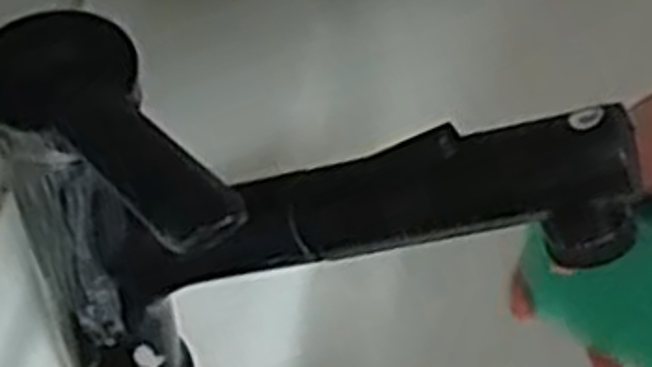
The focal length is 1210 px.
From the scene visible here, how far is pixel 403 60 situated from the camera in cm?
62.6

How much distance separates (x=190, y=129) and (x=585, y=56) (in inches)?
8.23

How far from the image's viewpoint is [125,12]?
0.614 metres

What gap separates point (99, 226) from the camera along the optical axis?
0.371 metres

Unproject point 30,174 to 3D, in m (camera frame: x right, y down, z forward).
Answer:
(-0.083, -0.003, 0.351)

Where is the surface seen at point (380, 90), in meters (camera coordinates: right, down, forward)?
(0.028, -0.048, 0.623)

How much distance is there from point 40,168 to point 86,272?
5.2 cm

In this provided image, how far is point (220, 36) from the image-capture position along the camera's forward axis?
616mm

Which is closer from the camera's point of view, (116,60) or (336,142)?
(116,60)

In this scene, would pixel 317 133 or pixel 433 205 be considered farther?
pixel 317 133

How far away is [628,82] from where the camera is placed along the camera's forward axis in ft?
2.066

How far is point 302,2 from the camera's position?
620 millimetres

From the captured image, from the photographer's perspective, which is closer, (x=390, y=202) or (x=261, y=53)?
(x=390, y=202)

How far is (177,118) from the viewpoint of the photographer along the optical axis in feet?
1.994

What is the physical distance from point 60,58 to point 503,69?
1.079 feet

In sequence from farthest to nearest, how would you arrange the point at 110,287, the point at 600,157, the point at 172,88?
the point at 172,88 → the point at 110,287 → the point at 600,157

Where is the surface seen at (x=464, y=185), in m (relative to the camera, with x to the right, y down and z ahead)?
(0.041, 0.001, 0.354)

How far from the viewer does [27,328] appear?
1.611ft

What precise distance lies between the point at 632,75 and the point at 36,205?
368 mm

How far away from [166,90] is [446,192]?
282 mm

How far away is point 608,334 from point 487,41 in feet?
0.687

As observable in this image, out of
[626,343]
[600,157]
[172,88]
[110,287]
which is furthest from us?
[172,88]

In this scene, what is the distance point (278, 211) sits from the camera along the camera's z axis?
37.9 cm
